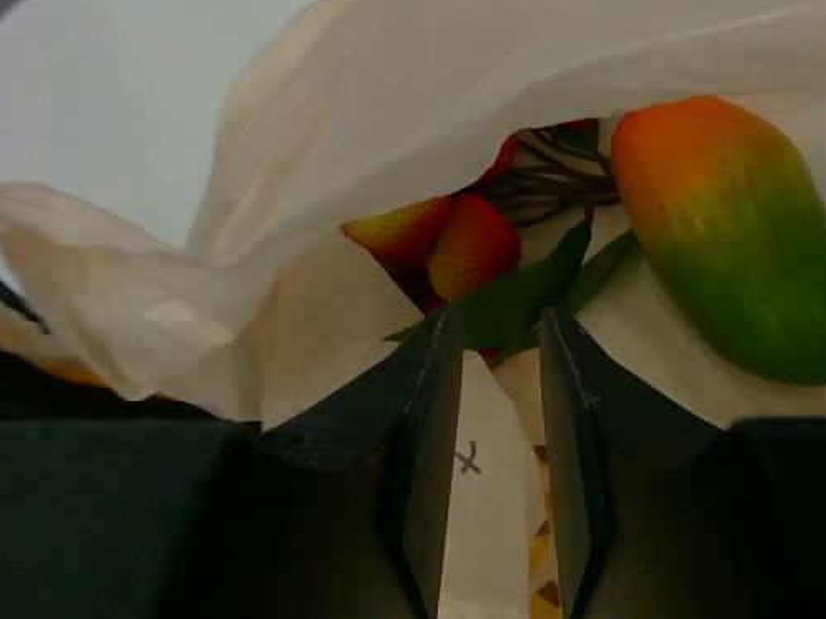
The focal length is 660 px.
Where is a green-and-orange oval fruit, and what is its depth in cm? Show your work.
Position in the image: (738, 237)
Opposite edges: (676, 102), (805, 385)
Size in pixels = sqrt((805 - 676)^2 + (385 - 102)^2) = 311 px
True size: about 10.4 cm
Distance = focal length * true size / size in pixels = 660 * 10.4 / 311 = 22.1 cm
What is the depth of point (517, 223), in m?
0.267
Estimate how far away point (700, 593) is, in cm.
4.4
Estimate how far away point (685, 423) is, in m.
0.080
